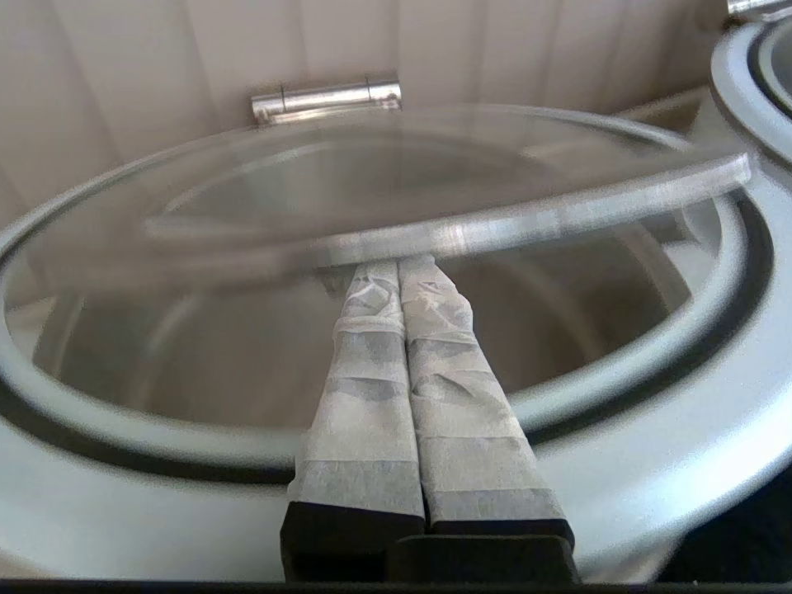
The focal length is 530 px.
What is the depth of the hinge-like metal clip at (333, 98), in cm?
44.8
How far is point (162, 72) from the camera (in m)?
0.39
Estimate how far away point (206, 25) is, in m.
0.38
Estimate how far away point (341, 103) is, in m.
0.43
